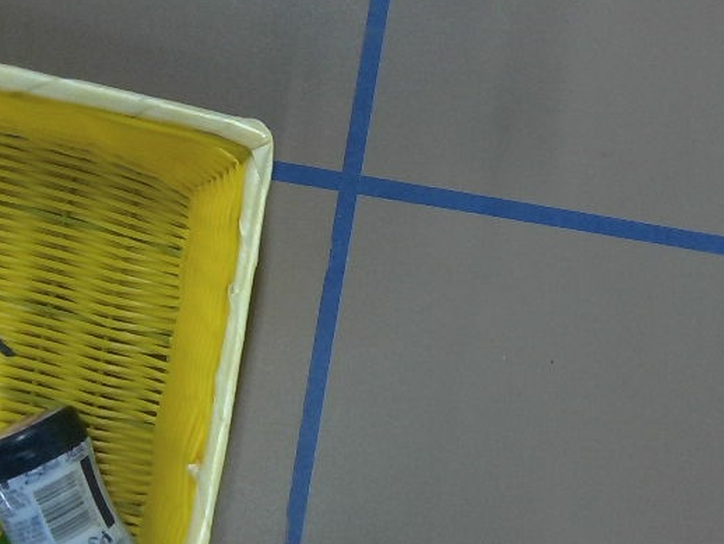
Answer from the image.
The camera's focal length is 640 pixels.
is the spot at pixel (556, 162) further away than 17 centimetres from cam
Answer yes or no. Yes.
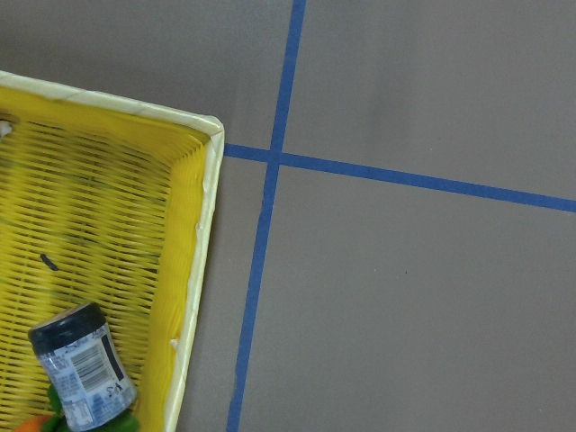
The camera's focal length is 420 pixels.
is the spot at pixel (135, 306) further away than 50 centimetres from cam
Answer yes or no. No.
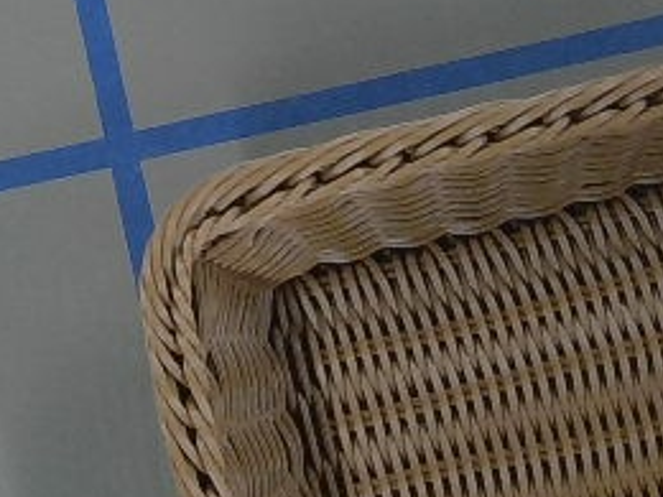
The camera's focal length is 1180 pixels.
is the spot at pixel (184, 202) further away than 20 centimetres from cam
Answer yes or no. Yes.
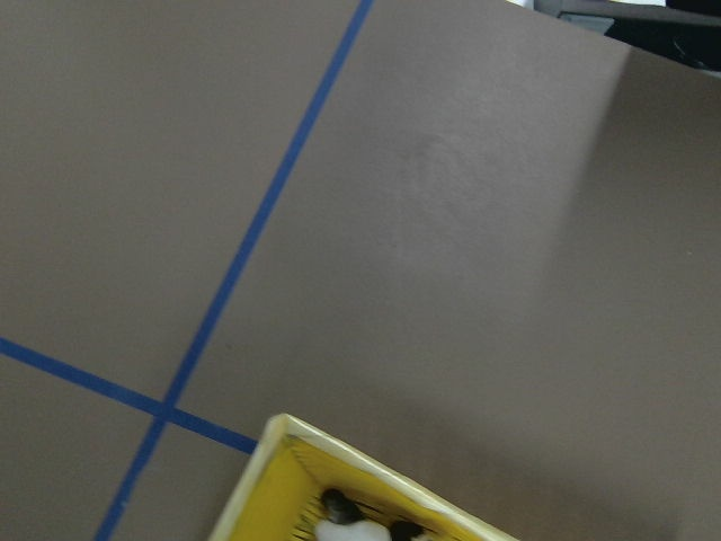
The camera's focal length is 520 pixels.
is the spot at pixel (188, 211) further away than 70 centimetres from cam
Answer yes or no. No.
